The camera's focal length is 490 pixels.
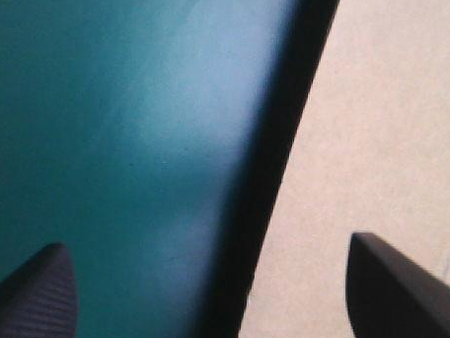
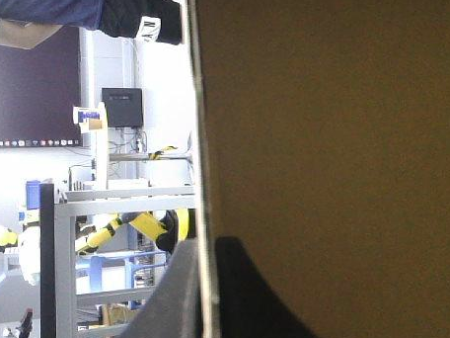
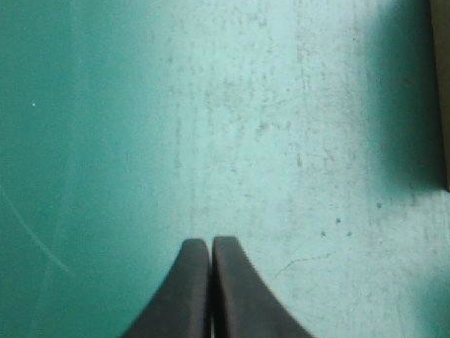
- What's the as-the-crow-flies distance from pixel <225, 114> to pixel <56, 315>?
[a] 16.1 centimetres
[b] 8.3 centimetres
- a
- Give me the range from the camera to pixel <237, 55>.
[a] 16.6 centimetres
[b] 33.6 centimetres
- b
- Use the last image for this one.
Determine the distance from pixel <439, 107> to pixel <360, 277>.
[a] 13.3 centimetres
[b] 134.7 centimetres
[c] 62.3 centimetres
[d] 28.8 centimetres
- a
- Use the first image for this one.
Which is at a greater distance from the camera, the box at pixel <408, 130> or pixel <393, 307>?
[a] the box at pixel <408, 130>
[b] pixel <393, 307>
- a
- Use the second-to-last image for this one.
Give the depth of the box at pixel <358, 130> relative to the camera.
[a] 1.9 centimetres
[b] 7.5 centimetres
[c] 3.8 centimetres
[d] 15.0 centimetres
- d
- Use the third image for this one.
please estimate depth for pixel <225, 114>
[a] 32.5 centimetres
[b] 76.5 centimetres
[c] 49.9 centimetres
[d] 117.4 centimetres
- a
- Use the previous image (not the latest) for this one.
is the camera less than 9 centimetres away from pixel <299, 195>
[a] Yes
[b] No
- b
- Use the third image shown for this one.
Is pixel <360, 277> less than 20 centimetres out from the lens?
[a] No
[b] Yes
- a
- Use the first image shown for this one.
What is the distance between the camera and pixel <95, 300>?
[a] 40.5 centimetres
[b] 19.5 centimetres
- b
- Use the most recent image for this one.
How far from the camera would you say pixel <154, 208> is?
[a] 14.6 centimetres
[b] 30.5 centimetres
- b
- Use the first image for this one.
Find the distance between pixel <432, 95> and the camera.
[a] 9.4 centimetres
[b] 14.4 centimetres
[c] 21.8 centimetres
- c
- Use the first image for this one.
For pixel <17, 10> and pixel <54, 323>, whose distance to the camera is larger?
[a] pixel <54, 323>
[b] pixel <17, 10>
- b
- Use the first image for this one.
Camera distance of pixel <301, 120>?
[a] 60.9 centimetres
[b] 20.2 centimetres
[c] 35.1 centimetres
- b
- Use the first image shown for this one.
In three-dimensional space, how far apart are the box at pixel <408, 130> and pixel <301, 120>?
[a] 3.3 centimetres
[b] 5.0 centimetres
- b
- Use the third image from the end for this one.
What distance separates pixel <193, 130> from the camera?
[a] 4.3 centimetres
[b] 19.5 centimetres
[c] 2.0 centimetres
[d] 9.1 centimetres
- b
